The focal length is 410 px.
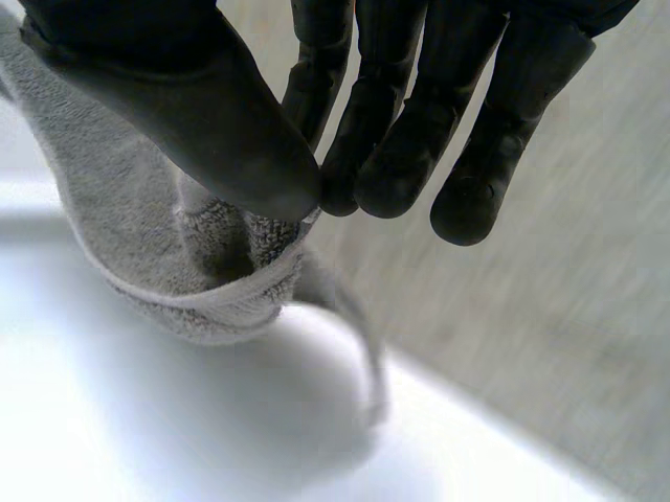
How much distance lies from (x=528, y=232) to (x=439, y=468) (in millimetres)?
301

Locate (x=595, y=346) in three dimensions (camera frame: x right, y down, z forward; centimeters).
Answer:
(32.3, 12.2, 50.1)

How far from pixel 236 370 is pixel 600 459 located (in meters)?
0.47

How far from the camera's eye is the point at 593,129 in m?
0.47

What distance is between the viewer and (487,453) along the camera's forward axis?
0.49 meters

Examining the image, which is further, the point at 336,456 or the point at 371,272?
the point at 371,272

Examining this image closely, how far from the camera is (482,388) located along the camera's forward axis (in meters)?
0.58

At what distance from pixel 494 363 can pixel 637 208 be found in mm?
258

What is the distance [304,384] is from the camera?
0.49m

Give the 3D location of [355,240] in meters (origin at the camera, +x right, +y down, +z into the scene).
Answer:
(0.038, -0.012, 0.648)

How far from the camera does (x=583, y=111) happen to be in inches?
18.75

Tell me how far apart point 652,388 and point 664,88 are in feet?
1.11

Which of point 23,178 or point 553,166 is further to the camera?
point 23,178

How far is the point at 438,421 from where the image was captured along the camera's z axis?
512mm

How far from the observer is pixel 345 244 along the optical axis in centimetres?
65.6

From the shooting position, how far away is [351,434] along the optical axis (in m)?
0.45

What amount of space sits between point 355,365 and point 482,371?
0.587ft

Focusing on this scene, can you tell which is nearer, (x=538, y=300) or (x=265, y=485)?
(x=265, y=485)

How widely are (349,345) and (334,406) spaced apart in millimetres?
129

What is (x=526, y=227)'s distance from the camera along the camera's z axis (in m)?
0.52

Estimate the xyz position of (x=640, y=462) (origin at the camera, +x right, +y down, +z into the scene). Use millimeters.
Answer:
(372, 260, 493)
